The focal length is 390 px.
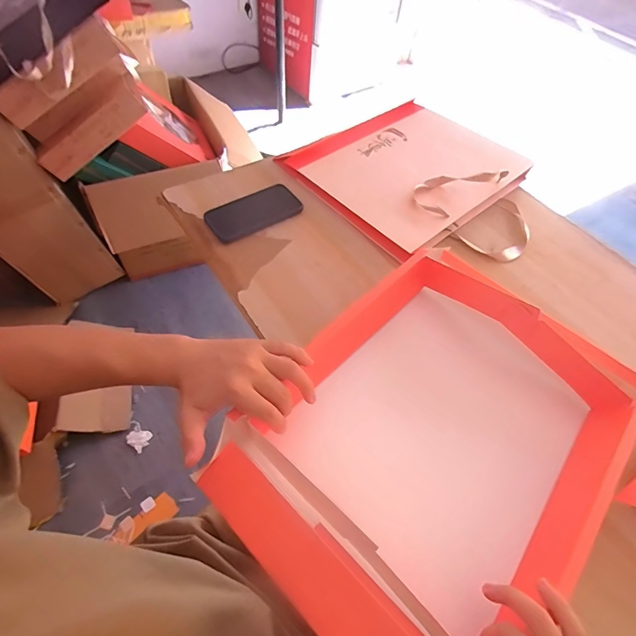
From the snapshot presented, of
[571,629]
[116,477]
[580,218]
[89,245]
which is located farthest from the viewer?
[580,218]

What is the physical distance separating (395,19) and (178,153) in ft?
4.99

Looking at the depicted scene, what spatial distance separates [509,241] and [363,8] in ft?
6.02

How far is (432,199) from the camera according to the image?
0.67m

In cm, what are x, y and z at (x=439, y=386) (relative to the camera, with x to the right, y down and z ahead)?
(16.6, 9.4, 53.6)

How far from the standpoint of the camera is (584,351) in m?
0.48

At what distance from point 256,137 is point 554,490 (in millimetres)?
1981

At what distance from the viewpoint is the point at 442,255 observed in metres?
0.58

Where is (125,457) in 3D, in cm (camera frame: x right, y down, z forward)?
(-54.1, 39.4, 110.2)

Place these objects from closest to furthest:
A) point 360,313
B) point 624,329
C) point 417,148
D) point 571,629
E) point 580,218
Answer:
point 571,629 → point 360,313 → point 624,329 → point 417,148 → point 580,218

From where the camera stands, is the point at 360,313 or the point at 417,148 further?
the point at 417,148

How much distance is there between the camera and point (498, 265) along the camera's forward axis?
0.65m

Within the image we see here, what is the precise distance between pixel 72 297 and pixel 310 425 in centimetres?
120.2

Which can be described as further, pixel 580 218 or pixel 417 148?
pixel 580 218

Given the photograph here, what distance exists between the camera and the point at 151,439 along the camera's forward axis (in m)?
1.15

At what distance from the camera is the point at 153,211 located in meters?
1.20

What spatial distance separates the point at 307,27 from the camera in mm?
1831

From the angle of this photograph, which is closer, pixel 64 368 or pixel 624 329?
pixel 64 368

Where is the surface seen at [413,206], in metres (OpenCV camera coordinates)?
(0.164, -0.190, 0.671)

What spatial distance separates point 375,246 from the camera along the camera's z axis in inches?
25.61

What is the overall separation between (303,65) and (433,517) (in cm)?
209.9

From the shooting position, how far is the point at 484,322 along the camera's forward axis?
0.53 metres

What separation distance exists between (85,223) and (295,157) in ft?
2.74
